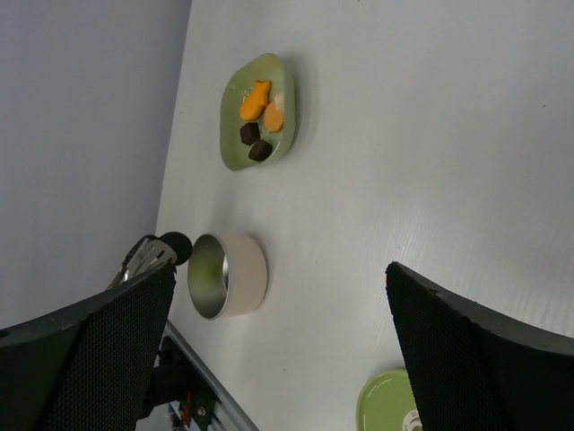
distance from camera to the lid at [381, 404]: 32.5cm.
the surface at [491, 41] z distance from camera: 27.8cm.
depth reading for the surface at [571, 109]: 23.7cm.
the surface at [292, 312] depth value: 43.4cm.
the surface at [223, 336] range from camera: 54.8cm.
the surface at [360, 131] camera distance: 37.0cm.
